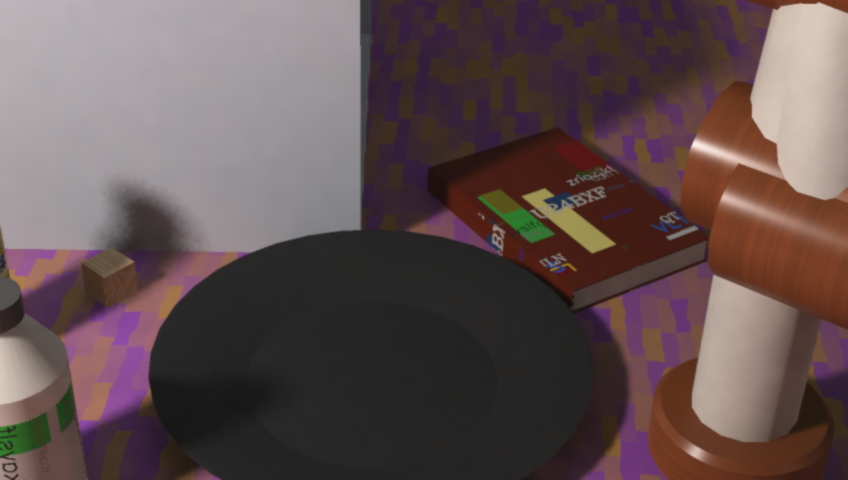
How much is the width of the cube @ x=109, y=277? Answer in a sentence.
Side to side, the width of the cube @ x=109, y=277 is about 0.037 m.
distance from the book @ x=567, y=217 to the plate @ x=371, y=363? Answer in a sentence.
The distance separating the book @ x=567, y=217 and the plate @ x=371, y=363 is roughly 0.194 m.
